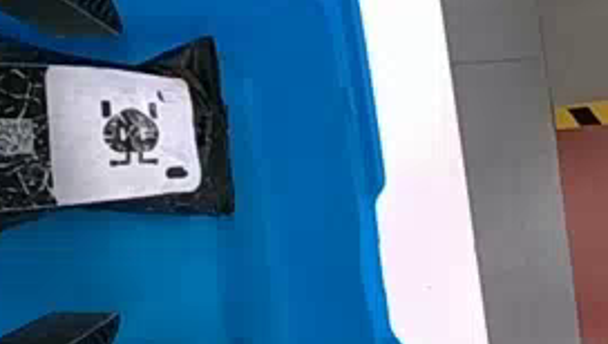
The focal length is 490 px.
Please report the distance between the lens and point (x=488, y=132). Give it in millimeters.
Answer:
1800 mm
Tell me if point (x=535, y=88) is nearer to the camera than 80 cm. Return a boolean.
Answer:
false
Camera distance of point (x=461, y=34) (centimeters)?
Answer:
173.4 cm
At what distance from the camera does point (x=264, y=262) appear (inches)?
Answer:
11.3 in
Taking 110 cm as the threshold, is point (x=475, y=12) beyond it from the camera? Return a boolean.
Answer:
true
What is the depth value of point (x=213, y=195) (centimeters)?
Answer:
24.4 cm
